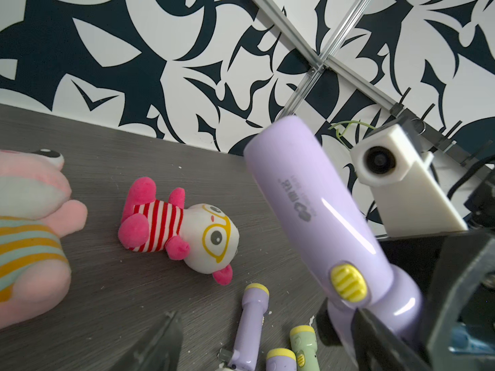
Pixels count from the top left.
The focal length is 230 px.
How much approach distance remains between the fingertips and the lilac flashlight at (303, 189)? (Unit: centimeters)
Around 2.6 centimeters
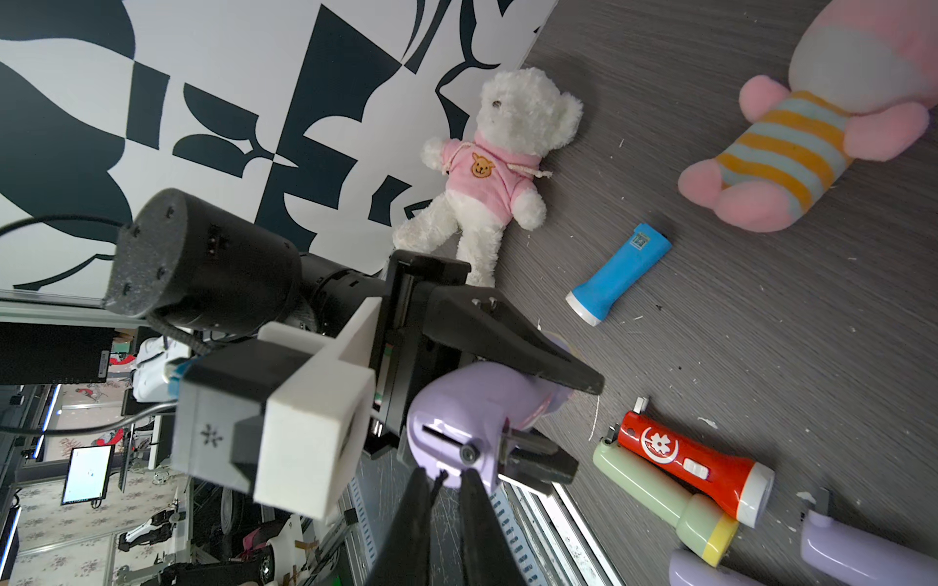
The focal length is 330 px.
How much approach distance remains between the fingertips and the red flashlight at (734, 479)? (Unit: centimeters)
Around 11.9 centimeters
